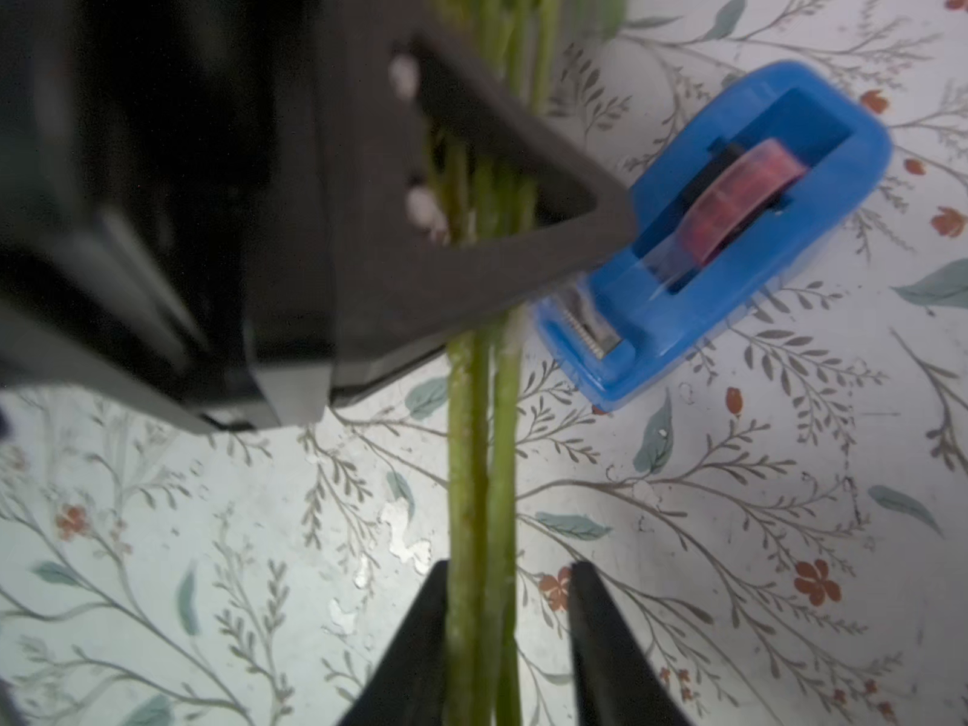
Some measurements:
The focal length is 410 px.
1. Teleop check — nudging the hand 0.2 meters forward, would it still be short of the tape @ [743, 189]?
Nope.
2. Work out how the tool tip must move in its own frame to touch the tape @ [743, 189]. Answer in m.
Go 0.066 meters to the right, 0.075 meters up and 0.065 meters forward.
